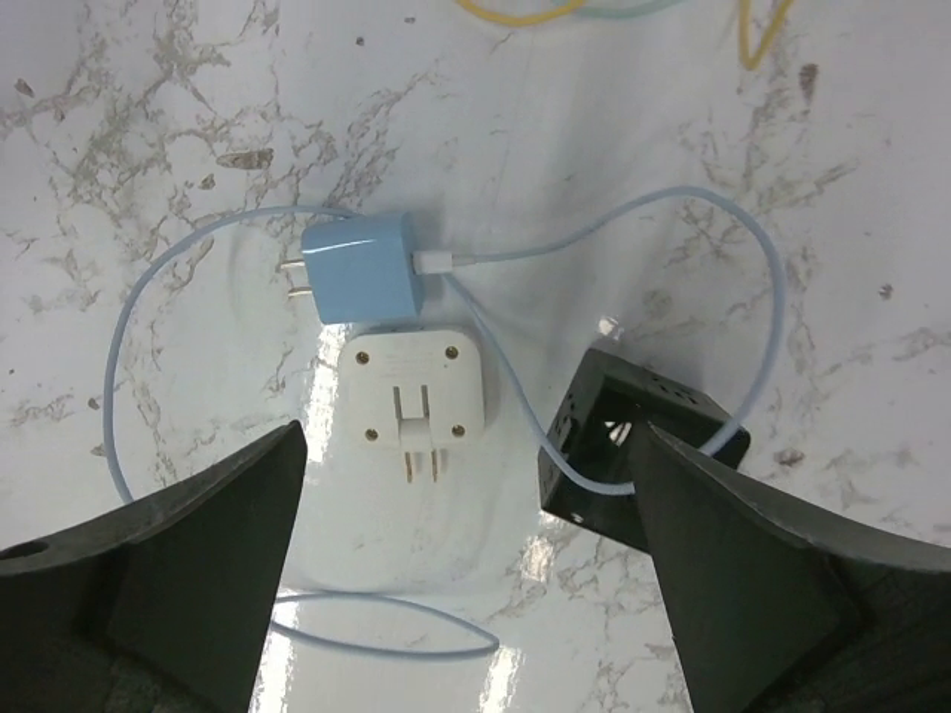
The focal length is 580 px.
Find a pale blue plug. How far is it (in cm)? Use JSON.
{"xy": [358, 259], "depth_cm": 23.2}
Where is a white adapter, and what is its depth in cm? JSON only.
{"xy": [410, 385], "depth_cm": 25.9}
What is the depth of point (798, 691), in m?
0.074
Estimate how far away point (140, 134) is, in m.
0.260
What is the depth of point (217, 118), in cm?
25.6
